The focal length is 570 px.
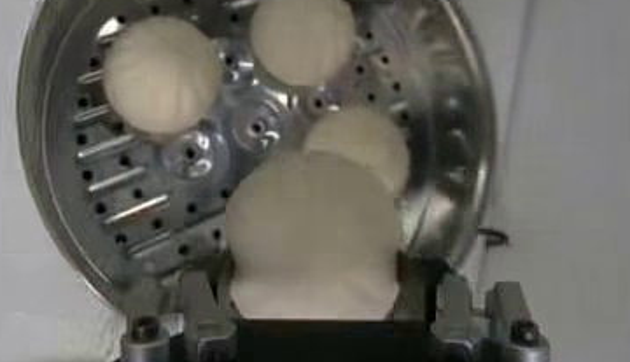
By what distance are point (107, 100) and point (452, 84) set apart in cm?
23.5

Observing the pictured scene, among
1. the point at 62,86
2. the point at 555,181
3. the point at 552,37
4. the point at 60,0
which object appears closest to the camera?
the point at 60,0

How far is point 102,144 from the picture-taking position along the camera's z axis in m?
0.366

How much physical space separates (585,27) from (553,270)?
0.260m

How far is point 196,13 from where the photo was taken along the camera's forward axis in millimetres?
401

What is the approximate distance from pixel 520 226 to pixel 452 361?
0.485 m

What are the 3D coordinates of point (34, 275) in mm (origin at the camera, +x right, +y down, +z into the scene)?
(-236, 79, 476)

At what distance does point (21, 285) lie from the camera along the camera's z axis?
1.549 feet

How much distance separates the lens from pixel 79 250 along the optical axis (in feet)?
1.112

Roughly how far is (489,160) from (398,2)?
13.5 centimetres

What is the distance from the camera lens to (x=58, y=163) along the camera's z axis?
0.347 meters

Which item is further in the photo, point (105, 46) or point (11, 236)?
point (11, 236)

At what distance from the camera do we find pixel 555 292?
1.754 feet

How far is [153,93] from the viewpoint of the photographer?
13.34 inches

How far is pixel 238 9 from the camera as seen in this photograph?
411 millimetres

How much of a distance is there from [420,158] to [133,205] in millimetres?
207

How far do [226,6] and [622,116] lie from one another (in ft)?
1.198

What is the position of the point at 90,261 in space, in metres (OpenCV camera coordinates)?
(-0.135, 0.048, 0.340)

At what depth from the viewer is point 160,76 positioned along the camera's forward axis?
338 millimetres

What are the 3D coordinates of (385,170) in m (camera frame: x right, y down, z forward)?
(0.046, -0.008, 0.381)

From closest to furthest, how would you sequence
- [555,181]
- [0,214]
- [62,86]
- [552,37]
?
[62,86] → [0,214] → [555,181] → [552,37]

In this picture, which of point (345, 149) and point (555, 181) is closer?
point (345, 149)

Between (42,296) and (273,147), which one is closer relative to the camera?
(273,147)
